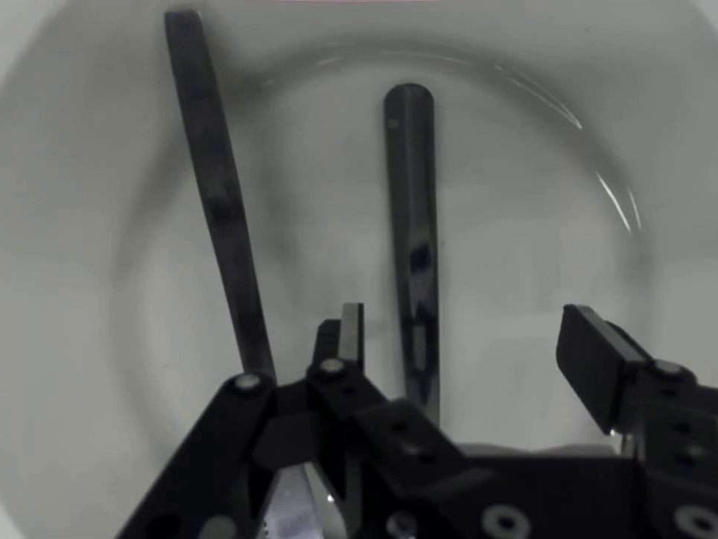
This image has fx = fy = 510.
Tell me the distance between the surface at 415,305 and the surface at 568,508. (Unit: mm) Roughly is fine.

about 98 millimeters

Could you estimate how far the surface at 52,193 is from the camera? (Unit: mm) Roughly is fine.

about 156 millimeters

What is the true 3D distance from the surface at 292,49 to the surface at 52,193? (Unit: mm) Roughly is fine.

about 85 millimeters

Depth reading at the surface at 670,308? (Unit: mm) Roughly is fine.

about 178 millimeters

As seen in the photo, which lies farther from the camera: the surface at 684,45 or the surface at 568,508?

the surface at 684,45

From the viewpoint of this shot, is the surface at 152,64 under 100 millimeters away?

no

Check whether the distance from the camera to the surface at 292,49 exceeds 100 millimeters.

yes

